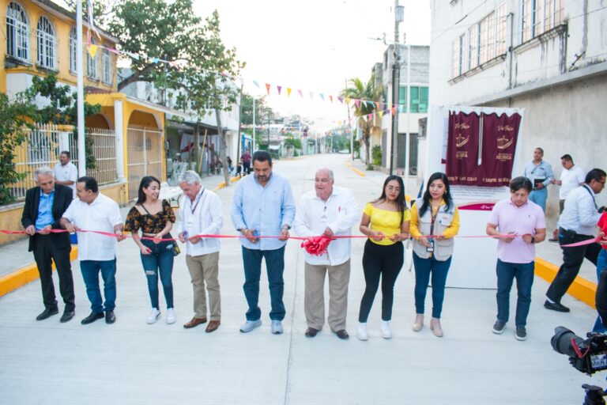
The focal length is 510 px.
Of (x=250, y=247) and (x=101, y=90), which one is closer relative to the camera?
(x=250, y=247)

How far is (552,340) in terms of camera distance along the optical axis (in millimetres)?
3064

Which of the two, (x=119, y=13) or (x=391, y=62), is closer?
(x=119, y=13)

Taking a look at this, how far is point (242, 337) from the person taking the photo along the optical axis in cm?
514

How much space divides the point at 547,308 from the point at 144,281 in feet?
17.5

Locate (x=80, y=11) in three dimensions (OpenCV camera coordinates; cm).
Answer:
(-457, -390, 1036)

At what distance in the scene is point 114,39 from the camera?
1797 cm

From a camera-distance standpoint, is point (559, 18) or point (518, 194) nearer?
point (518, 194)

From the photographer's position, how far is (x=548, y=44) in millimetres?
10414

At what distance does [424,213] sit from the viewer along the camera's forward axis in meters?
5.34

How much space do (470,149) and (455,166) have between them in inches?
11.8

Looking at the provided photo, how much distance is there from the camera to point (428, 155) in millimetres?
7000

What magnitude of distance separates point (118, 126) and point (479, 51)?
10.8 metres

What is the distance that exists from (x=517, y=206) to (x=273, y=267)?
2.63m

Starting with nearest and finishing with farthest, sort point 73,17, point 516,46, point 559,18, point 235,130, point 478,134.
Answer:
point 478,134
point 559,18
point 516,46
point 73,17
point 235,130

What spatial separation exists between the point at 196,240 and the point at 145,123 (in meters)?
16.8

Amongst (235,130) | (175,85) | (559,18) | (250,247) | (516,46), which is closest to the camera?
(250,247)

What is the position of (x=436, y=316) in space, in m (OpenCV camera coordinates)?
(1.40, 1.19, 5.32)

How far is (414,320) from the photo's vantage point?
564cm

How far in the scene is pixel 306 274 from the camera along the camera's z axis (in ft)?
17.0

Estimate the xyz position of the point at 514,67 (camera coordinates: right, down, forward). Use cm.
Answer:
(511, -326, 1224)

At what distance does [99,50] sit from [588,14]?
625 inches

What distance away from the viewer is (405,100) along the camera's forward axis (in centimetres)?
3102
